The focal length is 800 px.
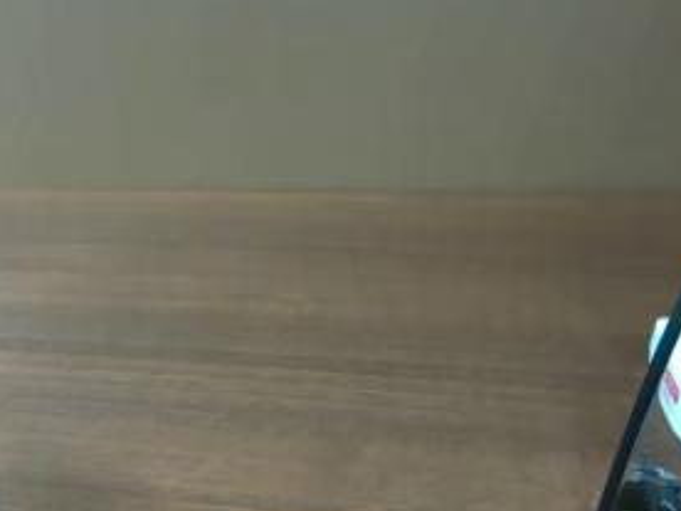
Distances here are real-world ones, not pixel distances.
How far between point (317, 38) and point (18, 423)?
346mm

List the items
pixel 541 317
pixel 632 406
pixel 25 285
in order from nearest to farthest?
pixel 632 406
pixel 541 317
pixel 25 285

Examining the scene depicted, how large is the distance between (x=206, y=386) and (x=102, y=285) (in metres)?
0.136

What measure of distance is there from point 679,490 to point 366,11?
37.2cm

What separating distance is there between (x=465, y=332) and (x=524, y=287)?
6.5cm

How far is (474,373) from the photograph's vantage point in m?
0.431

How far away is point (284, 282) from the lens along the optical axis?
20.22 inches

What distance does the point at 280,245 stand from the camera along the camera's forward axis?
22.01 inches

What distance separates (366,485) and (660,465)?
0.417ft

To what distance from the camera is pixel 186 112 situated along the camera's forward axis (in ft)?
2.023

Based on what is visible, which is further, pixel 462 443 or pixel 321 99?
pixel 321 99

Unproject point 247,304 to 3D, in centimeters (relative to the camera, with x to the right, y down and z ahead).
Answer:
(-5.8, 3.0, 48.9)

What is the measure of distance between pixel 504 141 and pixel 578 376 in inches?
9.45

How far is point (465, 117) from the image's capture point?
61.2 cm

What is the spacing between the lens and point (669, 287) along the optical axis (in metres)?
0.508

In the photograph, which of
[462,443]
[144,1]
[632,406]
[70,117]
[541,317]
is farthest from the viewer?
[70,117]

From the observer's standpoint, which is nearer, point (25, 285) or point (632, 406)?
point (632, 406)

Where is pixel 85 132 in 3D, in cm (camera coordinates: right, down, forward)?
(-20.9, -10.1, 62.7)

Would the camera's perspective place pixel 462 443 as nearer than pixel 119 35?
Yes

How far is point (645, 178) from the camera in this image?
0.631 m

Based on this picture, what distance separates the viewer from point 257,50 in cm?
59.1

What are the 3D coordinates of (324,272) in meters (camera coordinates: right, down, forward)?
(-0.012, 0.011, 0.523)

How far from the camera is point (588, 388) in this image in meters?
0.419
